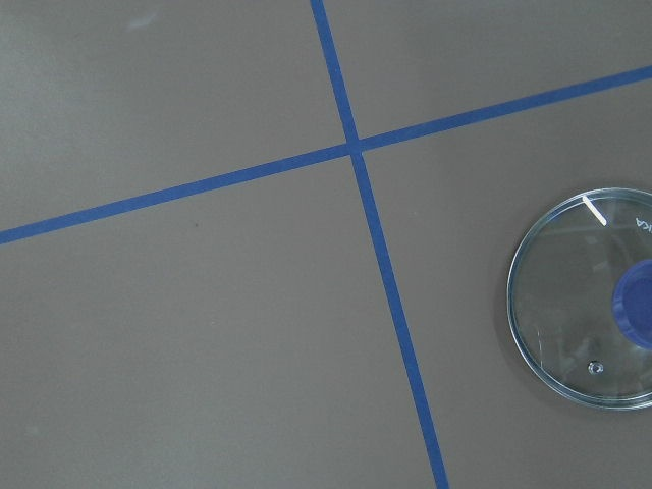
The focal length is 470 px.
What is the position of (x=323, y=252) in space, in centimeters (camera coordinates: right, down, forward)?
(-0.2, 0.5, 38.2)

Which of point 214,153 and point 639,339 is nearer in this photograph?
point 639,339

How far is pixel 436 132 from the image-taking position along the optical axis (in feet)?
1.260

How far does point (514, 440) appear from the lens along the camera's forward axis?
0.378m

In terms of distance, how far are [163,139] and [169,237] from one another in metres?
0.081

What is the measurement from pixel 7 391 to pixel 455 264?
377mm

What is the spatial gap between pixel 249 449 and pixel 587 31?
437mm

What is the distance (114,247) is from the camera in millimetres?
384

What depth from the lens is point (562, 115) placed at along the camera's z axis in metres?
0.383

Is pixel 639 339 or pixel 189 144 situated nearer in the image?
pixel 639 339

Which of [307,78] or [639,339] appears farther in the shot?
[307,78]

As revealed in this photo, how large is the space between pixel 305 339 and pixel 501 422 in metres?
0.171

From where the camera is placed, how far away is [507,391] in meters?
0.379

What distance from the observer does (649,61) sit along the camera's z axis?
38.4cm

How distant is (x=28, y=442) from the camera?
380 mm

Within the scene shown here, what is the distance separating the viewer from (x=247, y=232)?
383 mm

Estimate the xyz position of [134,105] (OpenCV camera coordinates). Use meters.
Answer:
(-0.156, -0.115, 0.386)

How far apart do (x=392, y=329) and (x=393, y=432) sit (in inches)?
3.24

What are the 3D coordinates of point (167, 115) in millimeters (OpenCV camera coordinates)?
(-129, -107, 386)

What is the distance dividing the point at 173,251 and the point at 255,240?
0.067m

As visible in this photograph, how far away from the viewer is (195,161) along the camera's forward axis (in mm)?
385
